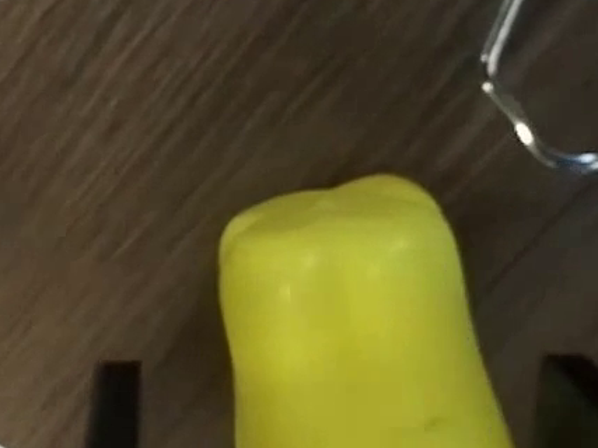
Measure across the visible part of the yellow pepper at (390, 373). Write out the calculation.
Actual size: about 4.3 cm
Opposite edges: (233, 409), (481, 354)
Apparent size = sqrt((481 - 233)^2 + (409 - 354)^2) = 254 px
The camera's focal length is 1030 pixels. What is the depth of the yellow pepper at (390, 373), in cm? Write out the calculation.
Depth = focal length * actual size / apparent size = 1030 * 4.3 / 254 = 17.4 cm
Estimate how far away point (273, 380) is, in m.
0.171
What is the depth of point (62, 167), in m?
0.189
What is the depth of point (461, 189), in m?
0.190
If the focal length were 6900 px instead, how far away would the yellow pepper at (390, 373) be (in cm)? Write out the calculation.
Depth = focal length * actual size / apparent size = 6900 * 4.3 / 254 = 116.8 cm
